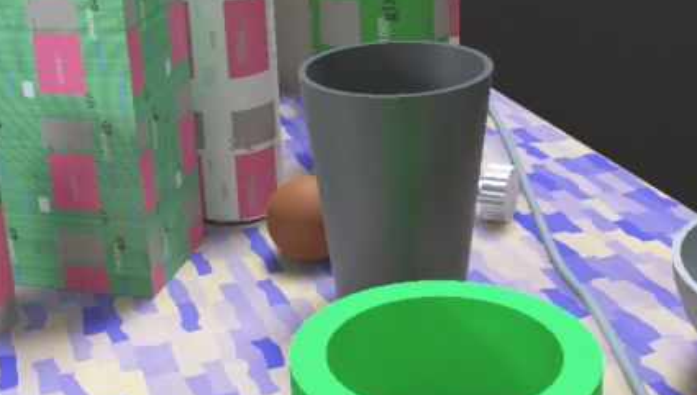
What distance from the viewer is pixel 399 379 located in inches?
17.40

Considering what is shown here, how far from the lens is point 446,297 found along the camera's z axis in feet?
1.415

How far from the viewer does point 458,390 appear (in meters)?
0.445

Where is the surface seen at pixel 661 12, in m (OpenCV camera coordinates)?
(0.280, -0.167, 1.106)

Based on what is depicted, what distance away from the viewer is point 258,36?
57.6 cm

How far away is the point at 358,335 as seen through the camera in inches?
16.72

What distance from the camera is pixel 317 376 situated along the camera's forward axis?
1.260ft

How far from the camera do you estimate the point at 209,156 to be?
0.592 m

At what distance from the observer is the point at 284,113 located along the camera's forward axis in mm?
769

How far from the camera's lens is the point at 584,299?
520 mm

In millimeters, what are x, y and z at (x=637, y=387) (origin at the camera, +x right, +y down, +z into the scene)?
(105, 69, 455)
